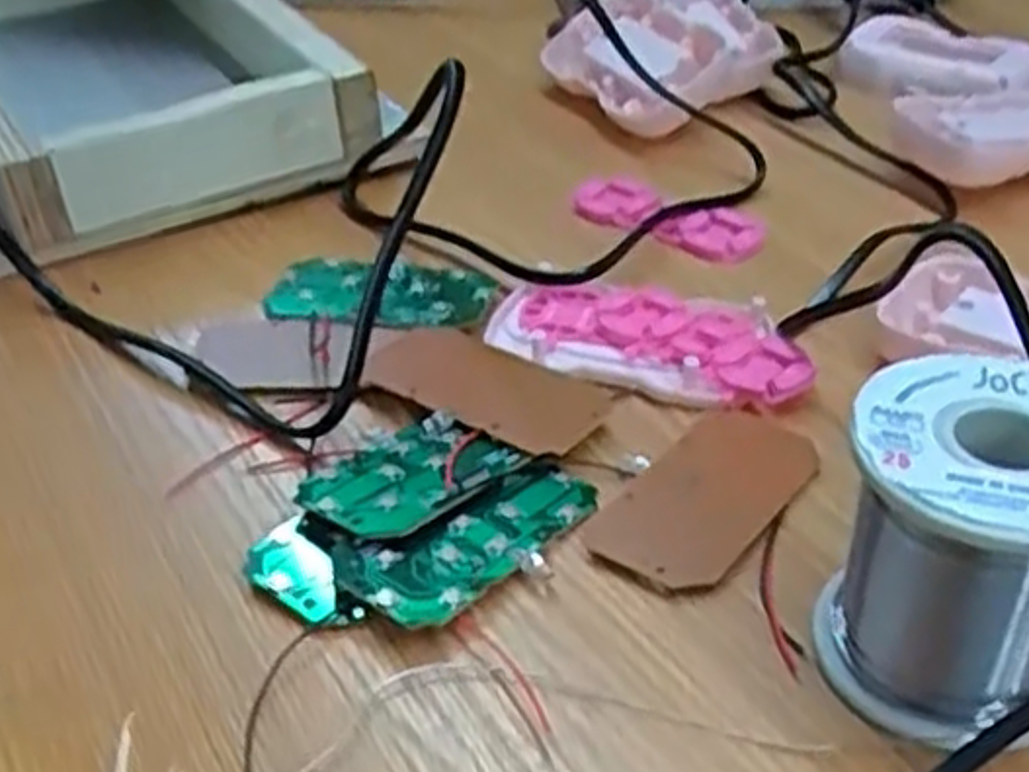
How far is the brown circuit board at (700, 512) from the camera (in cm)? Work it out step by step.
Edges: (630, 574), (781, 424)
Real size ≈ 5.7 cm
Apparent size = √((781 - 630)² + (574 - 424)²) = 213 px
Focal length ≈ 1250 px
Depth = focal length × real size / apparent size = 1250 × 5.7 / 213 = 33.5 cm
